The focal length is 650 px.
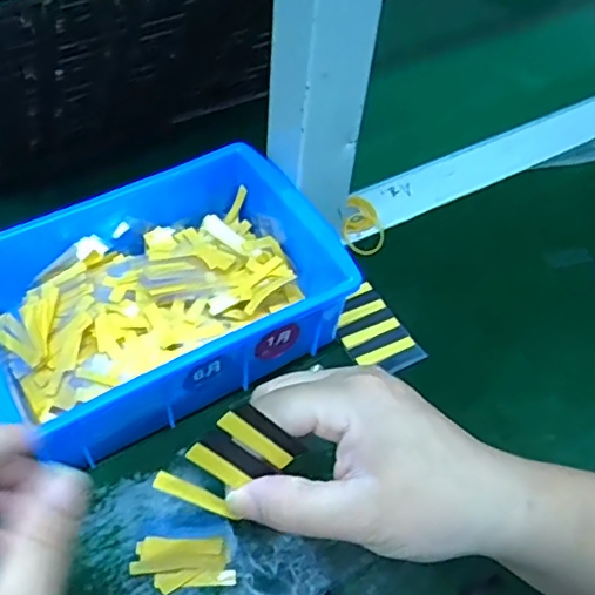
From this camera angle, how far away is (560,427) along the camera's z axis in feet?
1.245

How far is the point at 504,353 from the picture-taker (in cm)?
40.9

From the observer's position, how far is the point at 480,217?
481mm

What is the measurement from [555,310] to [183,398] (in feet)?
0.826

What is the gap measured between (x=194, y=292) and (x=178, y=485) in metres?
0.157

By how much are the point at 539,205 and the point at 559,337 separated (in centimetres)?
12.7

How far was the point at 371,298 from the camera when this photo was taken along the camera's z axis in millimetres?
439

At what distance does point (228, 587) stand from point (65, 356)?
152 millimetres

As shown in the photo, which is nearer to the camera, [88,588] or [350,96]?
[88,588]

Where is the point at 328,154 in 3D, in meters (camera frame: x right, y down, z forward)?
(0.018, -0.083, 0.387)

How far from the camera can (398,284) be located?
17.17 inches

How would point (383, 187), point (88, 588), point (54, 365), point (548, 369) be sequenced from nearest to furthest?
point (88, 588)
point (54, 365)
point (548, 369)
point (383, 187)

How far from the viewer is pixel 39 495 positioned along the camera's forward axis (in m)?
0.214

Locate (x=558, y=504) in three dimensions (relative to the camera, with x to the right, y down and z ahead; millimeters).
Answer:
(98, 78, 245)

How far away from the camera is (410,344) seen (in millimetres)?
414

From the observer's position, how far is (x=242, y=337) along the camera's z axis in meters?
0.348

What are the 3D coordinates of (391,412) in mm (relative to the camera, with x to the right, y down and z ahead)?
(34, 42, 238)

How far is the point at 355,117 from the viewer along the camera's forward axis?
0.380 meters

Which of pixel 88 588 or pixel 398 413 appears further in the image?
pixel 88 588

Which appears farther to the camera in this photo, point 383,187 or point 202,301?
point 383,187

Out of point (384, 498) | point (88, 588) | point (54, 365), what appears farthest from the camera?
point (54, 365)

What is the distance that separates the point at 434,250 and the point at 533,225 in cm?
8.5

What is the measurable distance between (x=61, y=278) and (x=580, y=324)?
33.1 cm
